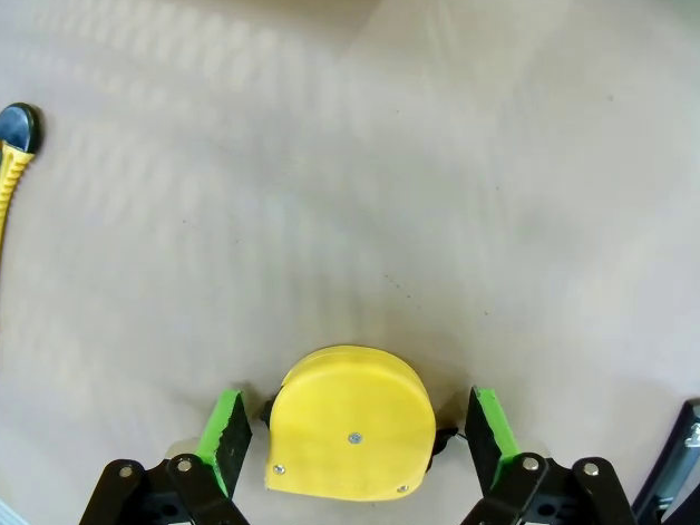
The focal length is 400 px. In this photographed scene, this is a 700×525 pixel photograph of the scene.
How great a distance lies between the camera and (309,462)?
0.427ft

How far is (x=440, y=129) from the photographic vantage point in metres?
0.134

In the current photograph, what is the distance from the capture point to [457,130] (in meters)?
0.134

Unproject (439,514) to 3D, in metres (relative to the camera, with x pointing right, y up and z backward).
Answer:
(0.041, -0.115, -0.156)

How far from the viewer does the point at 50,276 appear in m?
0.145

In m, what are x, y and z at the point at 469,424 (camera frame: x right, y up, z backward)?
(0.044, -0.059, -0.136)

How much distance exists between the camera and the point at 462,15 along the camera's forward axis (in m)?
0.127

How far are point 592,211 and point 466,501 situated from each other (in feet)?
0.444

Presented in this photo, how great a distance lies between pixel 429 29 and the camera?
5.06 inches

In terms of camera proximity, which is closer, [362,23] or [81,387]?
[362,23]

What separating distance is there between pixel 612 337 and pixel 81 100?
244 mm

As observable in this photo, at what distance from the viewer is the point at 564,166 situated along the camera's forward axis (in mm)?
134

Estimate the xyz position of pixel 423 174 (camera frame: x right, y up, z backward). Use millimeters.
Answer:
(25, 31, -136)

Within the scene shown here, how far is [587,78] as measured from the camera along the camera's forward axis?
0.129 meters

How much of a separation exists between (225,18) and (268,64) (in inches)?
1.09

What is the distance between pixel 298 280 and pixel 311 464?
0.066 meters

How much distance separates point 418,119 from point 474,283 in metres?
0.061

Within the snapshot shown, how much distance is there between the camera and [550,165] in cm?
13.4

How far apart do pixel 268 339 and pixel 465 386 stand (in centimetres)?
7.7
